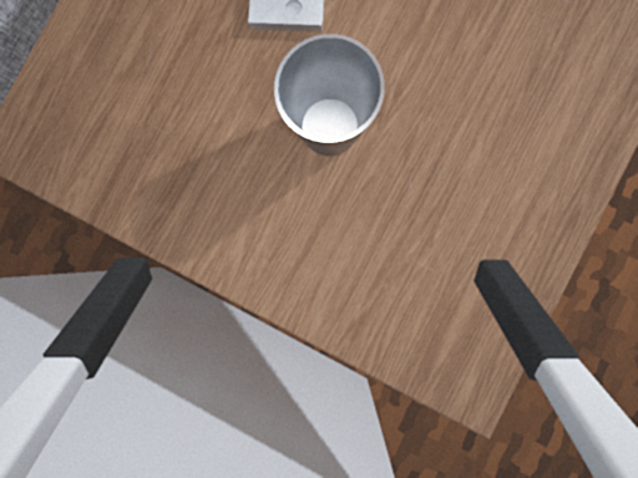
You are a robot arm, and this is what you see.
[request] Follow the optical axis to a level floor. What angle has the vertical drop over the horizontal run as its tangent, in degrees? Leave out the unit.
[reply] 87
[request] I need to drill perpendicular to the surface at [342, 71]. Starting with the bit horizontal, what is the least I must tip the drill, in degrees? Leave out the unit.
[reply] 9
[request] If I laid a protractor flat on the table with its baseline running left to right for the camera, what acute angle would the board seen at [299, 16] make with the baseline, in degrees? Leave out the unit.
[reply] 86
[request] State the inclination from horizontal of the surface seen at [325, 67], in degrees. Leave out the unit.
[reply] 81
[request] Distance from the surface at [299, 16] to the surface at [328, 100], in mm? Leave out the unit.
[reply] 92
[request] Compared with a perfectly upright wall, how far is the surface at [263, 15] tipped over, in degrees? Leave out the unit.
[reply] 89
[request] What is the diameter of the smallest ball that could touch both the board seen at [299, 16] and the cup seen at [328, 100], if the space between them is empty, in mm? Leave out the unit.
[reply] 71
